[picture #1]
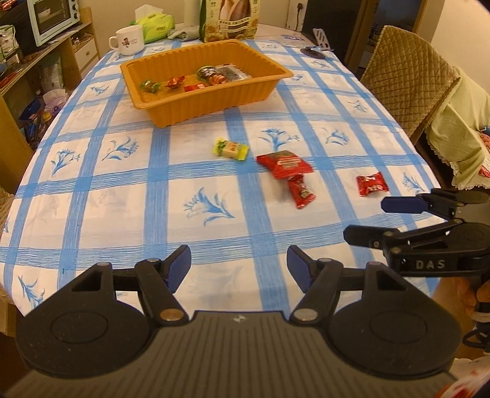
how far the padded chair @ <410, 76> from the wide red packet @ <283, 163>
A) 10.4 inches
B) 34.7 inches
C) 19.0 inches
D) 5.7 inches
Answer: B)
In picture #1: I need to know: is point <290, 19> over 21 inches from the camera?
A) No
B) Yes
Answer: B)
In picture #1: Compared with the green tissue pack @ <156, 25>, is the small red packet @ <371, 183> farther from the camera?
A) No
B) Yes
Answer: A)
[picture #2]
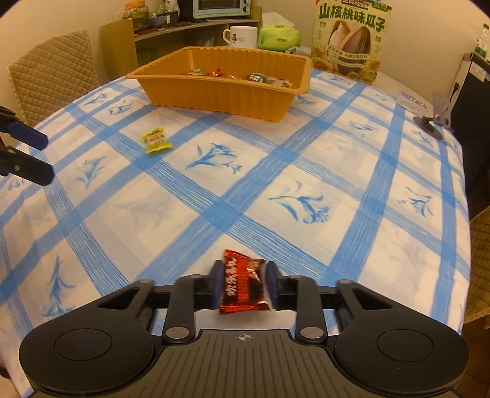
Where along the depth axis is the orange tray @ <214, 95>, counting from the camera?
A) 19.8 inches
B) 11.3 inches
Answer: B)
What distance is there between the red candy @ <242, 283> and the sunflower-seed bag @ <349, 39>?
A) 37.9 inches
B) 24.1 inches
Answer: B)
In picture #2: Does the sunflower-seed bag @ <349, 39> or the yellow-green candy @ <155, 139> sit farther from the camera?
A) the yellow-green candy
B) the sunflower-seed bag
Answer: B)
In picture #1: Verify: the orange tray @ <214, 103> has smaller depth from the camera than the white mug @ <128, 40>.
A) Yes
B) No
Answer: A)
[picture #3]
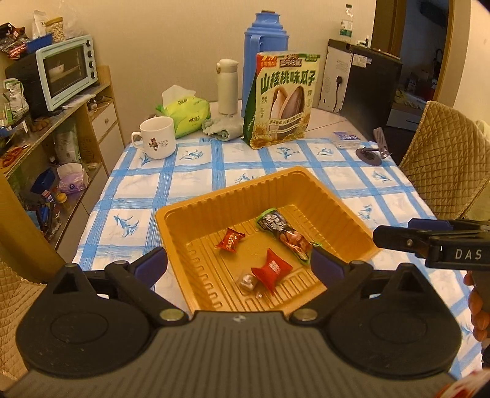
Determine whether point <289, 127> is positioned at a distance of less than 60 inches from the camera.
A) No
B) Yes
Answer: B)
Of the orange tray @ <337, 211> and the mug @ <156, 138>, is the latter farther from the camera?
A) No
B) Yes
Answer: B)
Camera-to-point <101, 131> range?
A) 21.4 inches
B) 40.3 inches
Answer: B)
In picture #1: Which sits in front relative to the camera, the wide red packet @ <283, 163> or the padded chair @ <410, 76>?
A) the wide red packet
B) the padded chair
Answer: A)
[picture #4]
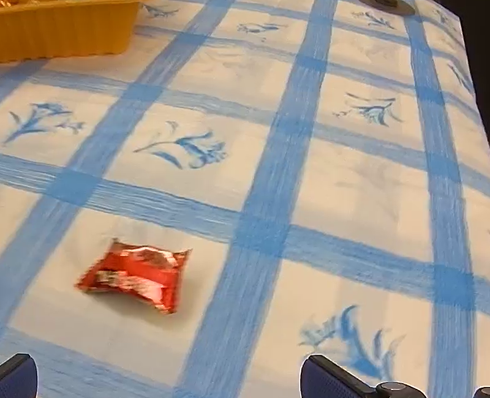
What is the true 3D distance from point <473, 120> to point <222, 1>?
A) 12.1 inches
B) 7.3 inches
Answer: A)
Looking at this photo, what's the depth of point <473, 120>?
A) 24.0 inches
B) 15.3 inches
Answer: B)
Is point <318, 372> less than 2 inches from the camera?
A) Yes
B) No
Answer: B)
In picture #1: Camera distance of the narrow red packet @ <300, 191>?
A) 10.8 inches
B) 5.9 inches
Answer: A)
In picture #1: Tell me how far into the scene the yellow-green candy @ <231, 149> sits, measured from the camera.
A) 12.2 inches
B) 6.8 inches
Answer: A)
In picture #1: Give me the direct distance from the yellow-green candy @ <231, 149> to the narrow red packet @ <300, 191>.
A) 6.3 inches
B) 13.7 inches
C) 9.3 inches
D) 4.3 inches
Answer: D)
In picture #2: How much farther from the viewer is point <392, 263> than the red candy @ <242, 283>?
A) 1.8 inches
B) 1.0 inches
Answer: A)
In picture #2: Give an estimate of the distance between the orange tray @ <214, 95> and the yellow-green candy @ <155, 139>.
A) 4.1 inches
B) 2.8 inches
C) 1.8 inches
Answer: A)
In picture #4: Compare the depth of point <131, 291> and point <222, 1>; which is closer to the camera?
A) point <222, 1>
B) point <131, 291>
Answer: B)
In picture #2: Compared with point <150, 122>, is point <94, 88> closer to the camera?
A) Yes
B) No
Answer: B)
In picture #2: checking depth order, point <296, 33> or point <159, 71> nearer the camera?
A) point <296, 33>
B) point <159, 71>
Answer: B)
